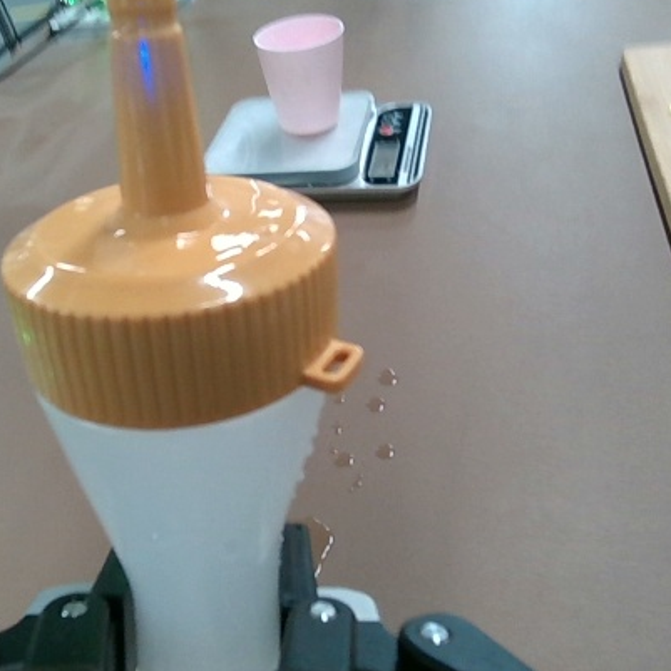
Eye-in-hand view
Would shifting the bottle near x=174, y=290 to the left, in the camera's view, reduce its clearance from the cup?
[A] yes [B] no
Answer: B
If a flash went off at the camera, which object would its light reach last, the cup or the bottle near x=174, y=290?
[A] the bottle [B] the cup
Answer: B
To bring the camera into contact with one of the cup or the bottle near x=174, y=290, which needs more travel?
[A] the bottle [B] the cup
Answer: B
